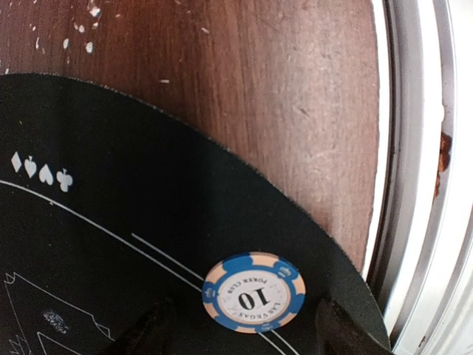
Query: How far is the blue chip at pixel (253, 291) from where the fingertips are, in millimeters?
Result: 12 mm.
